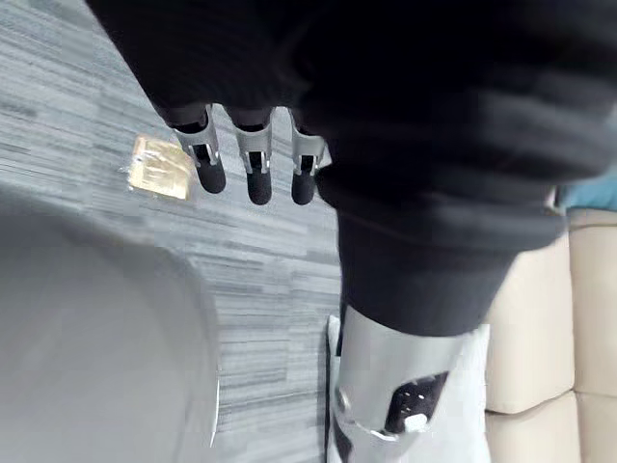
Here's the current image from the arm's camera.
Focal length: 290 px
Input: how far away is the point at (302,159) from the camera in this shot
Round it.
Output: 16 centimeters
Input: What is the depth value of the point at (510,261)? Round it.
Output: 7 centimeters
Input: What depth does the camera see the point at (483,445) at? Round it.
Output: 71 centimeters
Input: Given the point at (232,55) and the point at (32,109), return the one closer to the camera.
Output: the point at (232,55)
